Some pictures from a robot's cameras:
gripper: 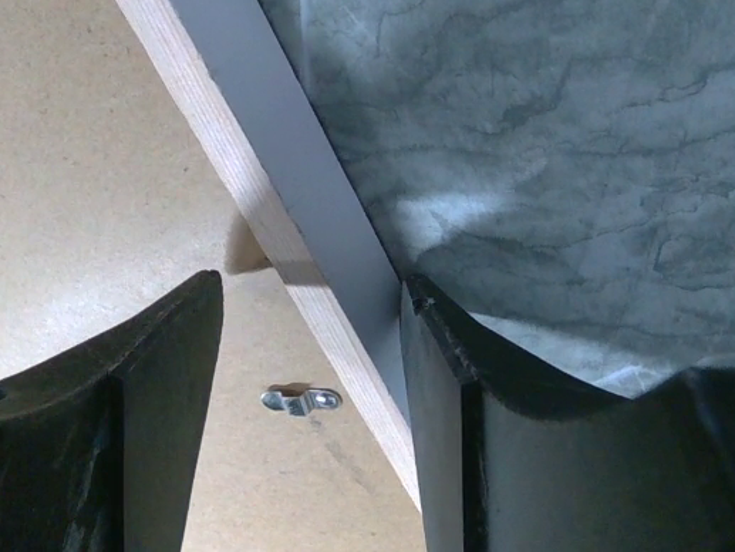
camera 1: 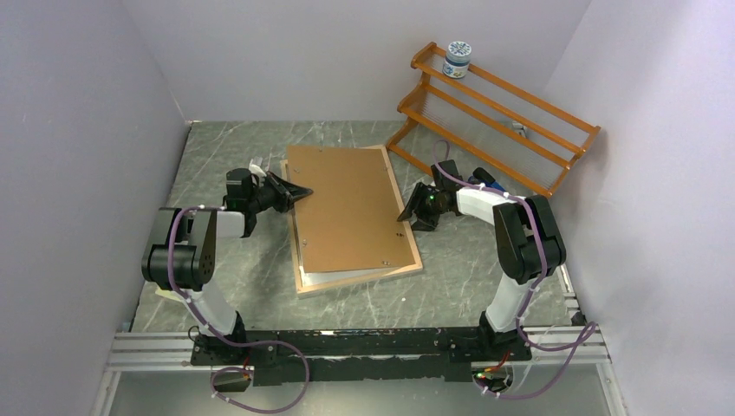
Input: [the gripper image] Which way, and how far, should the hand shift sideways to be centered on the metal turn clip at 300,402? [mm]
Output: 5 left
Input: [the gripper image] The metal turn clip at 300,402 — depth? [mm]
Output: 193
